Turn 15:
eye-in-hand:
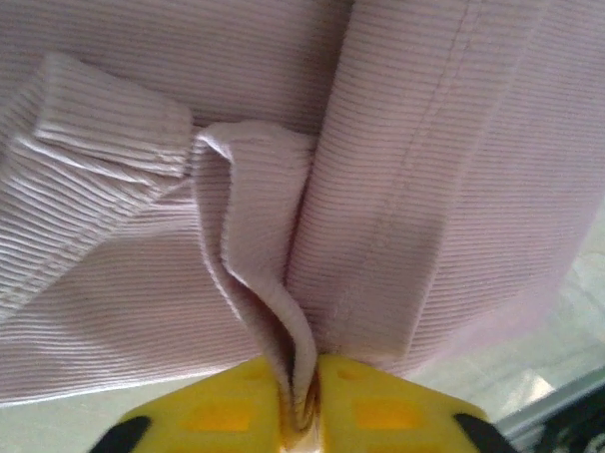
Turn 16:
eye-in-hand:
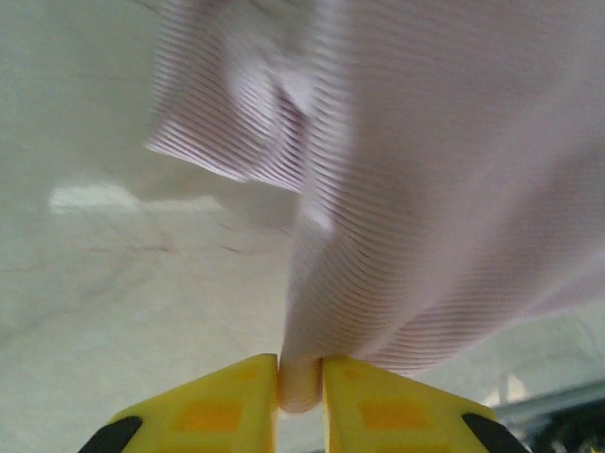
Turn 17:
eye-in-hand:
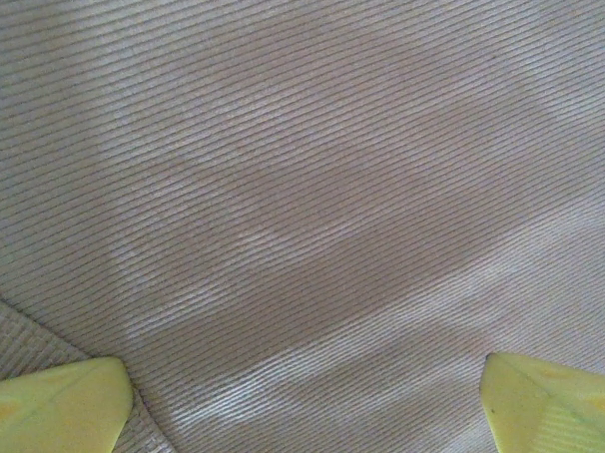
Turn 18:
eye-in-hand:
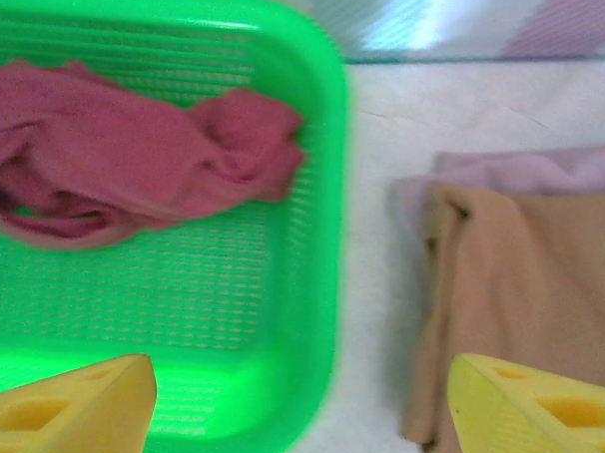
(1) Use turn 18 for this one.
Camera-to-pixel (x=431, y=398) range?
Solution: approx. 9.4 in
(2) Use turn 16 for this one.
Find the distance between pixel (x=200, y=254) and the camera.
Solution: approx. 5.1 in
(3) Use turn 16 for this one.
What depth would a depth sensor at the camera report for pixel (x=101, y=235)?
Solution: approx. 4.5 in
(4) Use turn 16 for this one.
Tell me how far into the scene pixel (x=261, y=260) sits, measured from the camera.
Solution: approx. 5.5 in
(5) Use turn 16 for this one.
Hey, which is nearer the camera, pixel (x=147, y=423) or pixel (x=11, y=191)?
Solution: pixel (x=147, y=423)
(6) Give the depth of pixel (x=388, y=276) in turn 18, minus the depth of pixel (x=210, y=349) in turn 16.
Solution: 5.8 in
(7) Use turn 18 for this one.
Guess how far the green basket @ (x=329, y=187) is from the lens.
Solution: approx. 8.5 in
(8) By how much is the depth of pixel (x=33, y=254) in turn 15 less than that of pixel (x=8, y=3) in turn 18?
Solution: 6.0 in
